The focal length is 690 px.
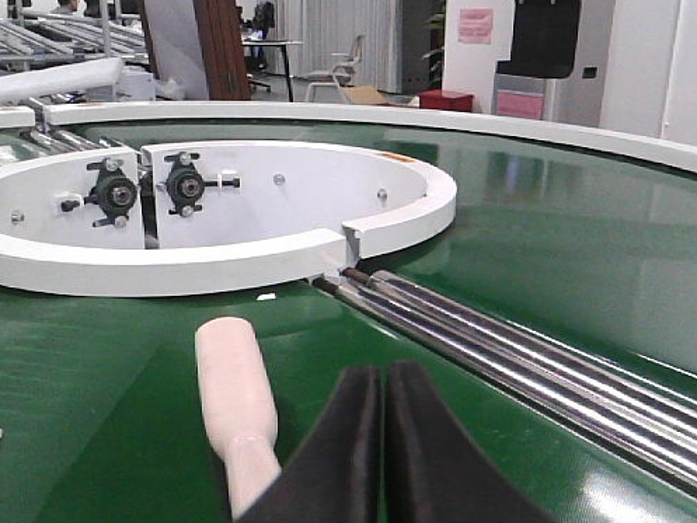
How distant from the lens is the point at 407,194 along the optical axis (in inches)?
39.53

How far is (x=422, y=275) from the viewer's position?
722mm

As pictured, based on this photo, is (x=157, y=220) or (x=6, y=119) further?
(x=6, y=119)

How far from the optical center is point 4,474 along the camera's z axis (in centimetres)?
41.3

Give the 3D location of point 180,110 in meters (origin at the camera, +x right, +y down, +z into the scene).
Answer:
(-0.399, -0.362, 1.665)

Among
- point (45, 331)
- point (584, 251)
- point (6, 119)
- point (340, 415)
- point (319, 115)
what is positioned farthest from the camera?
point (319, 115)

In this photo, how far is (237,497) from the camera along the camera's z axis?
28.2 cm

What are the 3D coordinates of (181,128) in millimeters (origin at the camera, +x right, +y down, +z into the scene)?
(-373, -301, 1573)

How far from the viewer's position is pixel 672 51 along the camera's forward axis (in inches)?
126.92

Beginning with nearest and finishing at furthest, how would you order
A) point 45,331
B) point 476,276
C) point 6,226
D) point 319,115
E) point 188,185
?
point 45,331 → point 476,276 → point 6,226 → point 188,185 → point 319,115

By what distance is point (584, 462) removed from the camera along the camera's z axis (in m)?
0.42

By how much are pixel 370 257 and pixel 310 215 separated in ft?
1.37

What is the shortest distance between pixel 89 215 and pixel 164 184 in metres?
0.13

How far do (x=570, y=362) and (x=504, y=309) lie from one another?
0.360 feet

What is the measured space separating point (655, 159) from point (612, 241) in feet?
1.71

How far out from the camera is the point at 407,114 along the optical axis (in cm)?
164.9

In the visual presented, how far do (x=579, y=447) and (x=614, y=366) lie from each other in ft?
0.40

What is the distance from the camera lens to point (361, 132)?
5.138 feet

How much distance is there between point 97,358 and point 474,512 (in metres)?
0.51

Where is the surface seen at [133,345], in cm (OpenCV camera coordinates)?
(-16.8, 6.6, 55.8)

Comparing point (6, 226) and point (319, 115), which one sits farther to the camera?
point (319, 115)

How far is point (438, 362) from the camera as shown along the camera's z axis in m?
0.54

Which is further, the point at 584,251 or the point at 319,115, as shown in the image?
the point at 319,115
